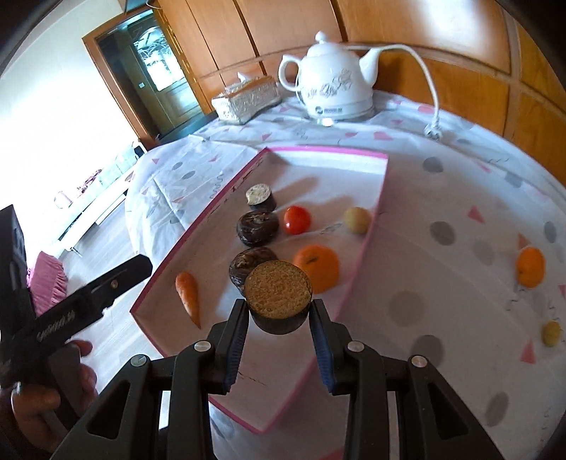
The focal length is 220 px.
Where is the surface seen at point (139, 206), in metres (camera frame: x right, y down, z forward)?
(-0.316, -0.091, 0.418)

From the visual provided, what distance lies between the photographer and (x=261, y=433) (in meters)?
0.10

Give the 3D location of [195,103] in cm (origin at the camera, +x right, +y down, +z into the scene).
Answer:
(-152.0, -264.2, 316.5)

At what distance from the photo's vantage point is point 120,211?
1.77 metres

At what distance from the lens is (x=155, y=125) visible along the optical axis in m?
2.96

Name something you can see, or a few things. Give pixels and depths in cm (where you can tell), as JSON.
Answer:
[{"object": "small yellow fruit", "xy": [552, 333]}, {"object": "dark-skinned cut chunk", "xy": [278, 295], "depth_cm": 10.6}]

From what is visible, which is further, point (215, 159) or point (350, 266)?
point (215, 159)

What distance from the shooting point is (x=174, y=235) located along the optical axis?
28.8 centimetres

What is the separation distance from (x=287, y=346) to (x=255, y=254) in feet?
0.27

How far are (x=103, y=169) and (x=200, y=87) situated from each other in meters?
1.30

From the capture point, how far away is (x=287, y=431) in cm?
11.6

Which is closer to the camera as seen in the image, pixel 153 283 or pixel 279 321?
pixel 279 321

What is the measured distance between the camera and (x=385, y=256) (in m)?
0.18

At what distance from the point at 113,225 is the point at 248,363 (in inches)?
86.53

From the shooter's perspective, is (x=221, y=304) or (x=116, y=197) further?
(x=116, y=197)

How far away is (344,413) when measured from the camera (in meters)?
0.12

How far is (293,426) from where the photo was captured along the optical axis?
0.387 feet

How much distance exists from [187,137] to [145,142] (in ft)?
6.45
